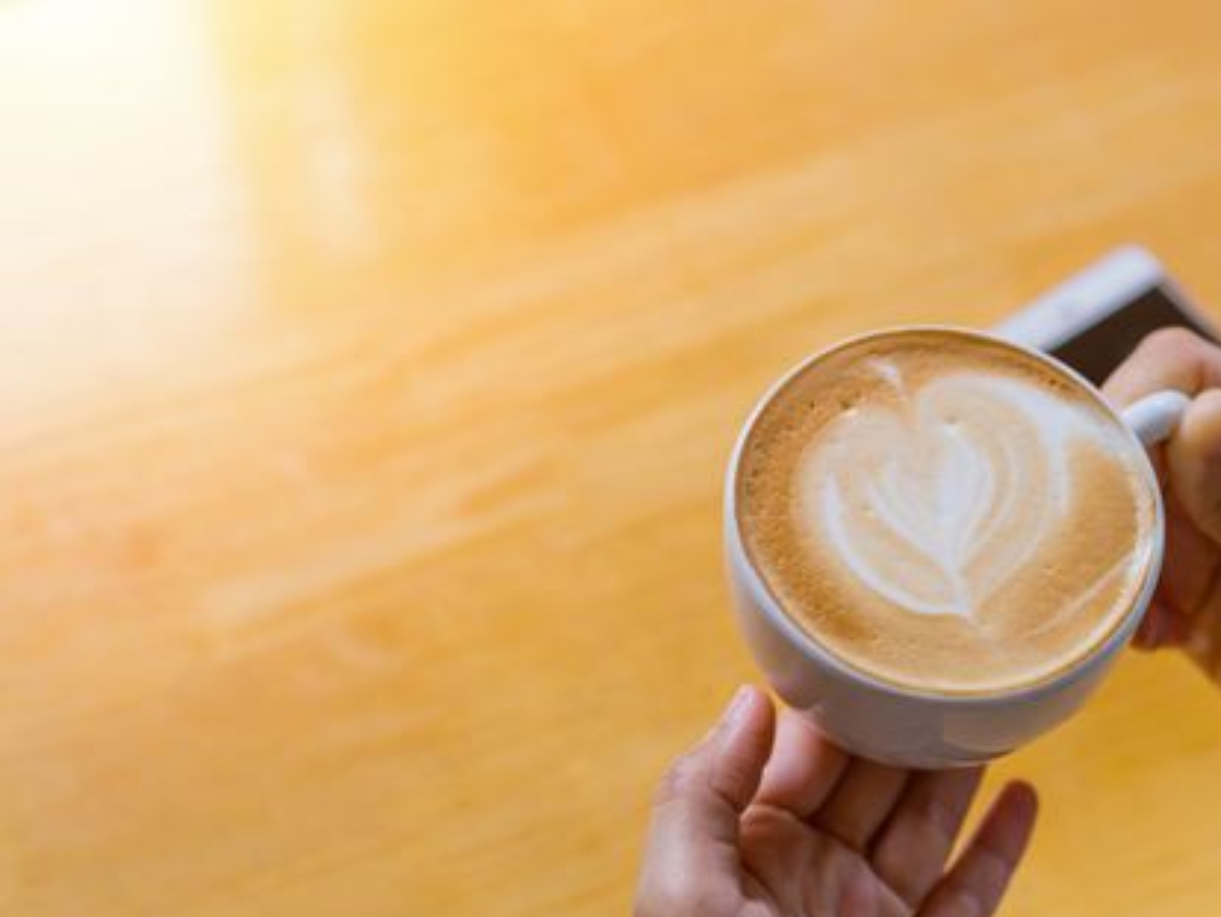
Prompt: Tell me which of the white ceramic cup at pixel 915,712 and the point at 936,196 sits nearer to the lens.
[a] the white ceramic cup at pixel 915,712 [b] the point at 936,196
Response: a

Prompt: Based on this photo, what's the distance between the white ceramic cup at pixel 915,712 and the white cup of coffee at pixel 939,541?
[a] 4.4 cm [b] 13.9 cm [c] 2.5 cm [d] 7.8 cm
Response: a

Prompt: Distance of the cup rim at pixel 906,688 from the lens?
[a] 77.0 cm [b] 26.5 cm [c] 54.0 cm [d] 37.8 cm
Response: c

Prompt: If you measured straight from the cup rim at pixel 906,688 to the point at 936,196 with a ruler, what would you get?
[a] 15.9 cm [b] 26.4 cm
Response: b

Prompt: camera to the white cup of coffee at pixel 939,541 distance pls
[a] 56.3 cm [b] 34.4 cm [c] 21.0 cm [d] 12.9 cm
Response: a

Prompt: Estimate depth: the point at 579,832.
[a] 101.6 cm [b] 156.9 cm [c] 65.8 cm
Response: c

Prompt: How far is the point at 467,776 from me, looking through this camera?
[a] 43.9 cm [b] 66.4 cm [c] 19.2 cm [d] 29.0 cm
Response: b

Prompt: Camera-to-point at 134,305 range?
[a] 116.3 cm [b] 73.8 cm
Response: b

